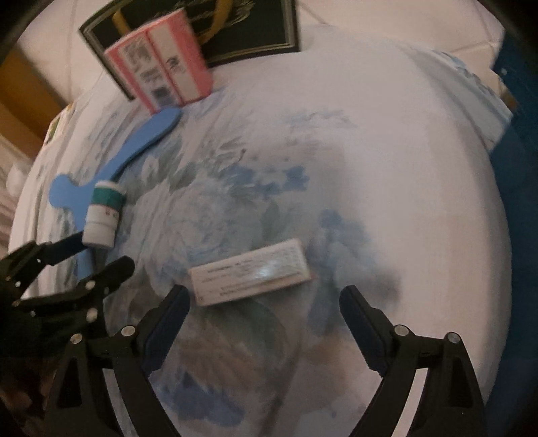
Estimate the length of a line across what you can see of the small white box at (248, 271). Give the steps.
Real span ~ 2.6 cm
Edge pixels: (243, 253), (255, 295)
Span in pixels = sqrt((255 - 243)**2 + (295 - 253)**2) = 44 px
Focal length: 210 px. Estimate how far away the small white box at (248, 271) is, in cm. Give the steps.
Distance = focal length * real span / span in pixels = 210 * 2.6 / 44 = 12.4 cm
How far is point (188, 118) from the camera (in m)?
0.190
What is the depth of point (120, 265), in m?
0.123
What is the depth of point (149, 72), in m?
0.143
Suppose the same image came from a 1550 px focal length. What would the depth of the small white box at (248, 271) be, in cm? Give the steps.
Distance = focal length * real span / span in pixels = 1550 * 2.6 / 44 = 91.6 cm
